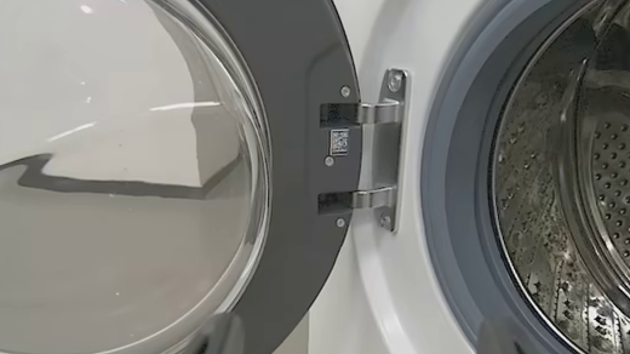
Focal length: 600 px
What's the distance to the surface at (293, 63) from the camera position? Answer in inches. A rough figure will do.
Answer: 18 inches
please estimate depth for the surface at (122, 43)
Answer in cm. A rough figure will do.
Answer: 38 centimeters
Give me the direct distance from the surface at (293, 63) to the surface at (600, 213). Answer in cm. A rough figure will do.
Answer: 44 centimeters
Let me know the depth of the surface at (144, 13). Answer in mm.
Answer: 384 millimeters
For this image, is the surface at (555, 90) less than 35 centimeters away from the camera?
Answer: no
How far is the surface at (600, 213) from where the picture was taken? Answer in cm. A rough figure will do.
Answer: 68 centimeters
